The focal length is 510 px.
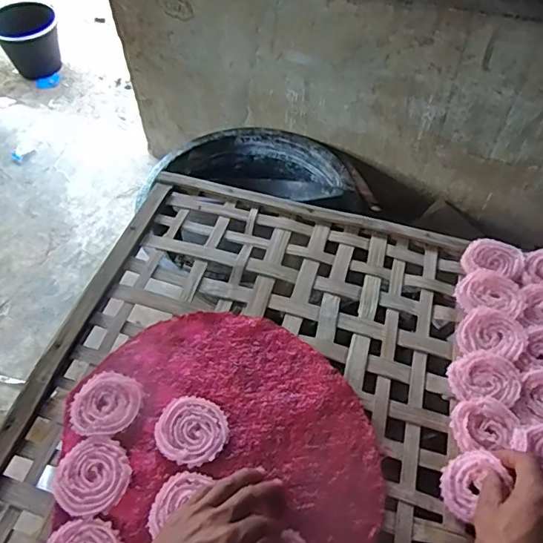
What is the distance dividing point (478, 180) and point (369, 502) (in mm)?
1349

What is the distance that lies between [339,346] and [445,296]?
0.513 feet

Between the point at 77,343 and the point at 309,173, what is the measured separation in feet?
3.968

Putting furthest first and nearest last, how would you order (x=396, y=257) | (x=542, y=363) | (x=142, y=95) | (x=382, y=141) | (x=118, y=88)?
1. (x=118, y=88)
2. (x=142, y=95)
3. (x=382, y=141)
4. (x=396, y=257)
5. (x=542, y=363)

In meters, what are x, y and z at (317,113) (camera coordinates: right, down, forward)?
(0.144, -0.500, 1.599)

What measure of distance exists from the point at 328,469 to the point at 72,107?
7.062 ft

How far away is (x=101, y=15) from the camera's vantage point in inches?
100.93

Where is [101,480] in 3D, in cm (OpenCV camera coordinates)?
(-17.3, 21.3, 51.6)

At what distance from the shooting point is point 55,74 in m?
2.393

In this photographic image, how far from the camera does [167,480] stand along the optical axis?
521mm

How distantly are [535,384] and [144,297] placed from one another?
0.475 metres

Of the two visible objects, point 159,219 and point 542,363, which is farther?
point 159,219

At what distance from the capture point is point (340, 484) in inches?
20.29

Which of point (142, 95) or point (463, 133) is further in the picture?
point (142, 95)

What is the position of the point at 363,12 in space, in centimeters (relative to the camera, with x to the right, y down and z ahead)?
(24.2, -68.5, 133.7)

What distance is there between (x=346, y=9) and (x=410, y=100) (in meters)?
0.313

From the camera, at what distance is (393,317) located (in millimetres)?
630

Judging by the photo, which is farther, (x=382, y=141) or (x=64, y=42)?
(x=64, y=42)

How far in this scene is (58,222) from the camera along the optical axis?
188.5 cm

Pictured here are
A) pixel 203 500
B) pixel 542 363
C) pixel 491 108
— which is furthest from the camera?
pixel 491 108

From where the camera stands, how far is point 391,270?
67.0 cm

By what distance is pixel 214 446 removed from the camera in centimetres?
53.7

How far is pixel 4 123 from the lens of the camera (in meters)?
2.153
